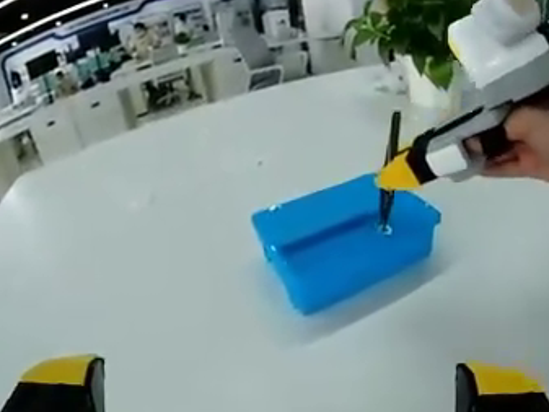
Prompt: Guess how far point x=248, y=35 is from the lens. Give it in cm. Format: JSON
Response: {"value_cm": 263.3}

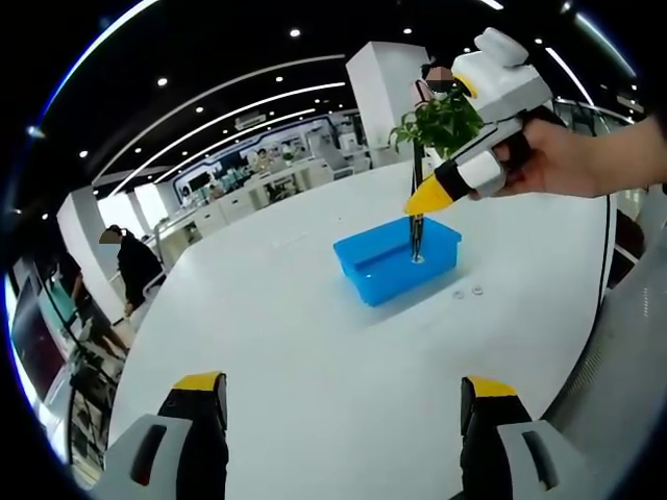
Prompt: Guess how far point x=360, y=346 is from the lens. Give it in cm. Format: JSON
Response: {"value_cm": 24.8}

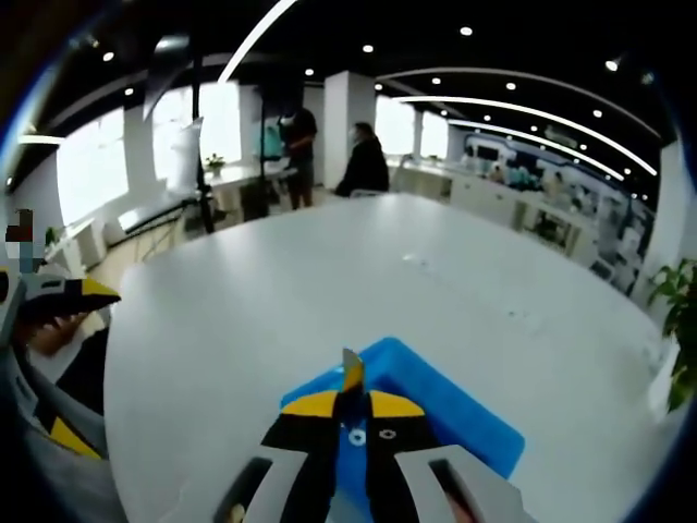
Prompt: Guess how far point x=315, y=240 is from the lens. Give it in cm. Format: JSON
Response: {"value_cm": 53.2}

